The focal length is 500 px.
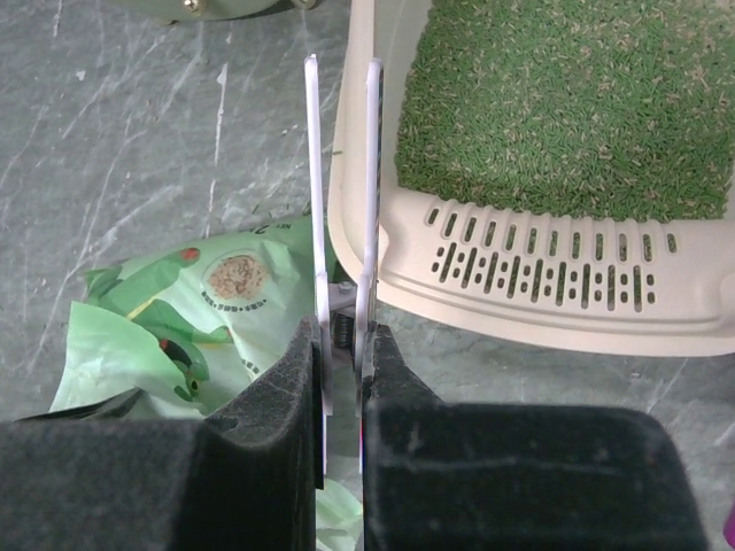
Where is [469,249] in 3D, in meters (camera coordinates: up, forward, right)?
(0.015, 0.295, 0.060)

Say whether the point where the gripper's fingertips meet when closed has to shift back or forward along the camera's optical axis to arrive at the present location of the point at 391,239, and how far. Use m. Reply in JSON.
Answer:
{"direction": "forward", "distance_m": 0.153}

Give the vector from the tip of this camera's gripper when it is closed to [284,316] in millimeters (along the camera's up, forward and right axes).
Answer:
(-10, 194, -53)

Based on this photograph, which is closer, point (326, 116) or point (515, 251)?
point (515, 251)

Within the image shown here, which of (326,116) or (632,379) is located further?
(326,116)

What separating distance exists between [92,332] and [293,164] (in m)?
0.208

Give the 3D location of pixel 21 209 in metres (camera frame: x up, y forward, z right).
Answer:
(0.071, 0.535, -0.372)

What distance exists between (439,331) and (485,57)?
0.708 feet

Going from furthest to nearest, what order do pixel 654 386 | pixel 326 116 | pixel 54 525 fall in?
pixel 326 116 > pixel 654 386 > pixel 54 525

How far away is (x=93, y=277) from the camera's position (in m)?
0.449

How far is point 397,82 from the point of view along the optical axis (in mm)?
393

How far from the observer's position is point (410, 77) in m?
0.399

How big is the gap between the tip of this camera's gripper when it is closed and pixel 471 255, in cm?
16.4

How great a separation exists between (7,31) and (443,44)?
0.515 meters

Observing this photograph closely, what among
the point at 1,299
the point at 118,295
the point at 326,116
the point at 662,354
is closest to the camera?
the point at 662,354

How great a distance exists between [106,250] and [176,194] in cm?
9.5

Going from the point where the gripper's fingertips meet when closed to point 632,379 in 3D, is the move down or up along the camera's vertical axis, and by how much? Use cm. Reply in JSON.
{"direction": "down", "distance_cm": 5.4}

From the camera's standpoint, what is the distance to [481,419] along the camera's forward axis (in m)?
0.034

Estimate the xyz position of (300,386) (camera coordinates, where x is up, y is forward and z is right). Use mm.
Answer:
(-21, 96, -13)

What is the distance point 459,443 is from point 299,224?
0.355m

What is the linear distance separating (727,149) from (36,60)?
0.670m

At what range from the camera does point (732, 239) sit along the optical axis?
0.252m

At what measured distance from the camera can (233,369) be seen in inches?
13.34

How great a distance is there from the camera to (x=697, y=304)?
250 millimetres

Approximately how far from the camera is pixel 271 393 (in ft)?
0.303

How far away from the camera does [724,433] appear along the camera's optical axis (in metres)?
0.321
